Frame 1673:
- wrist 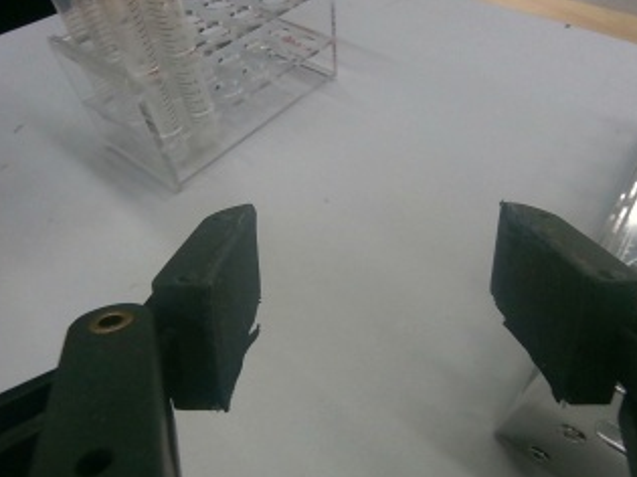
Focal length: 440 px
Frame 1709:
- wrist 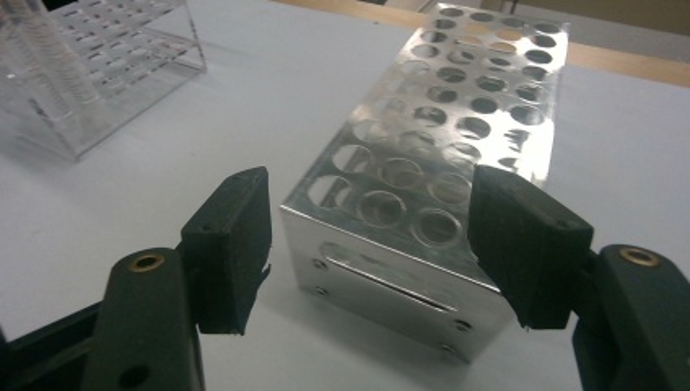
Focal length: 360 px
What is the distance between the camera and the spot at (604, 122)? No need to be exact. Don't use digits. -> thirty centimetres
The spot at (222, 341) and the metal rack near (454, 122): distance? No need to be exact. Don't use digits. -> seventeen centimetres
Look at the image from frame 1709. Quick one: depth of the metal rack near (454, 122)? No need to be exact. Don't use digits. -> nineteen centimetres
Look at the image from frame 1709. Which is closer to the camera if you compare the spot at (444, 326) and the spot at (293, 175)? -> the spot at (444, 326)
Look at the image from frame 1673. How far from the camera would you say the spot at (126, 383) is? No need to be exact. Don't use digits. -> six centimetres
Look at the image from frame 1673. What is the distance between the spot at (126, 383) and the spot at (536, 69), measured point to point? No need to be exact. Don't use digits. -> thirty-six centimetres
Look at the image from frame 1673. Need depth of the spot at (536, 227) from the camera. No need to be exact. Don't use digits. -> nine centimetres
